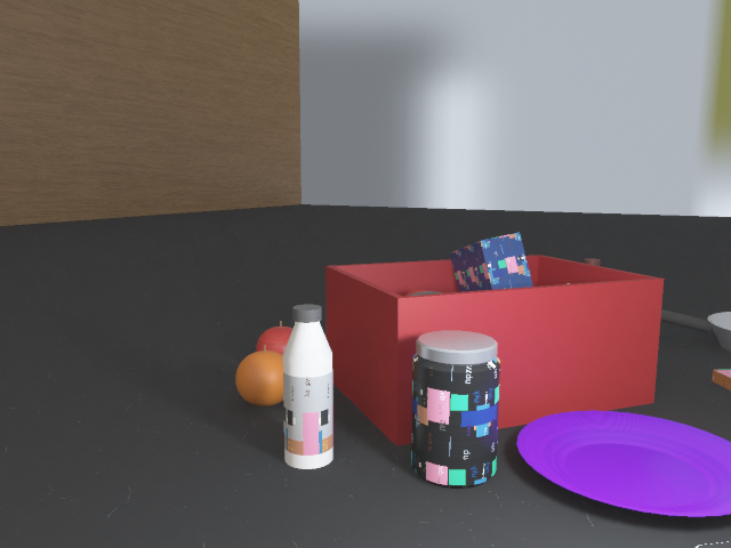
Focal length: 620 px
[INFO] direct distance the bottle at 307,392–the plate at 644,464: 36.1 centimetres.
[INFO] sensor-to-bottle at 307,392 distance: 63.2 centimetres.
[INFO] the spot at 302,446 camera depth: 64.1 centimetres.
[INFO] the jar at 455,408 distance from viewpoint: 58.7 centimetres.
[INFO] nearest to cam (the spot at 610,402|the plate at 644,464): The plate at 644,464.
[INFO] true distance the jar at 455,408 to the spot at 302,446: 16.8 centimetres.
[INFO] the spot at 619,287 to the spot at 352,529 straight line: 46.3 centimetres.
